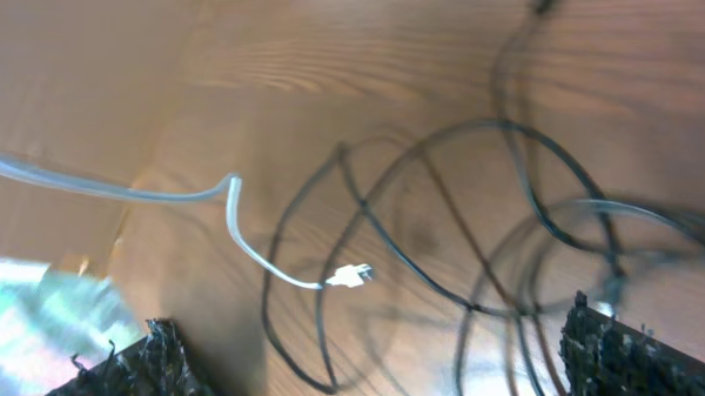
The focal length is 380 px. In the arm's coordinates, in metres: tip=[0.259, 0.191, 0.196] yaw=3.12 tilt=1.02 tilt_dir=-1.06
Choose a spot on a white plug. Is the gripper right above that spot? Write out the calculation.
White plug: pixel (349, 276)
Where the gripper would land: (564, 362)
Error right in the image ≈ -0.181 m
Error up in the image ≈ 0.079 m
Image right, in the arm's axes = (cos(yaw), sin(yaw)) = (cos(3.12), sin(3.12)) = (-1.000, 0.022)
Image up, in the arm's axes = (-sin(yaw), cos(yaw)) = (-0.022, -1.000)
Move = error right × image right + error up × image up = -0.181 × (-1.000, 0.022) + 0.079 × (-0.022, -1.000) = (0.179, -0.083) m
Target = tip + move = (0.259, 0.191) + (0.179, -0.083) = (0.438, 0.108) m
Distance to move = √(0.179² + (-0.083)²) = 0.197 m
Lined up (within 0.02 m)? 0.197 ≥ 0.02, so no
